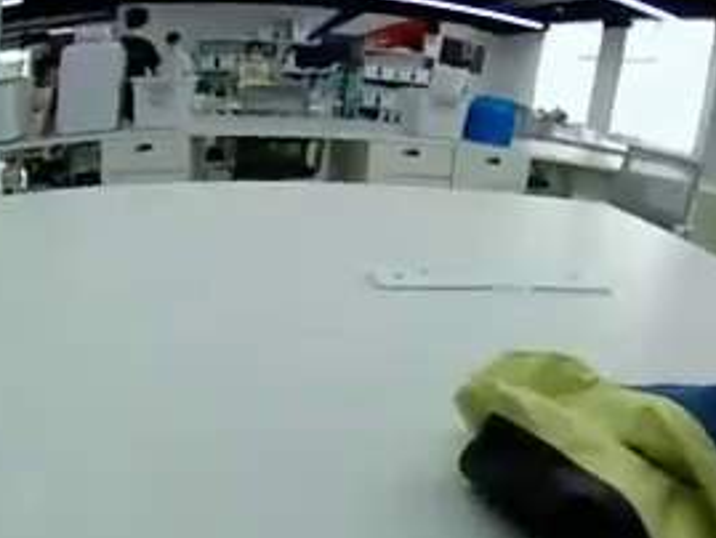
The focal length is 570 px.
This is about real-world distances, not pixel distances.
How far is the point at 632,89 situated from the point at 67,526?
270.79 inches

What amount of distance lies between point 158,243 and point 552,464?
1.930 ft

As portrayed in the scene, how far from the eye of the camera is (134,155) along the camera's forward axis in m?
2.245

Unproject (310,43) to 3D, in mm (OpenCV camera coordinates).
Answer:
(-642, -2691, 6340)

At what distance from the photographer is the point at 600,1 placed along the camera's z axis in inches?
236.50

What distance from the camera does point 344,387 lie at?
15.09 inches

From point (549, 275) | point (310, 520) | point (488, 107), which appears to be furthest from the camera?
point (488, 107)

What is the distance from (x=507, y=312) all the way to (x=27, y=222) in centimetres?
74.4

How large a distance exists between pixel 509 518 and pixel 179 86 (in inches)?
96.20

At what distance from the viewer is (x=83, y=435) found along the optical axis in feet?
1.012

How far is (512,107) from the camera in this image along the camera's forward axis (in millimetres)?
2735

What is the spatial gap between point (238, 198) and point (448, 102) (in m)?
1.914

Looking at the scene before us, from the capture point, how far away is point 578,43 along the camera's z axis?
6393mm

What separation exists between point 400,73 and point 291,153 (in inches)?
134.00

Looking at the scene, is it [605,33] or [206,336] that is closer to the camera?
[206,336]

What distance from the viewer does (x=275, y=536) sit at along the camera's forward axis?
0.245 m

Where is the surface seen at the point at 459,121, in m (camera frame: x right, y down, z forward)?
(0.472, -0.738, 2.681)

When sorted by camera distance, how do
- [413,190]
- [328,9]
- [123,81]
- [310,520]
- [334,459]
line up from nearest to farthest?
1. [310,520]
2. [334,459]
3. [413,190]
4. [123,81]
5. [328,9]

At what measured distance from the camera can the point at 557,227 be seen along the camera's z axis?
0.951 meters

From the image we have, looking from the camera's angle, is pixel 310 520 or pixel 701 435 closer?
pixel 701 435

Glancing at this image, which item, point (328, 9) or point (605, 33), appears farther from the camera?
point (328, 9)

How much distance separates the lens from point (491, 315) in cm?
53.3

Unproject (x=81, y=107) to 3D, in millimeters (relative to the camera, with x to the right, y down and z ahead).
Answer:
(-1216, -738, 2179)
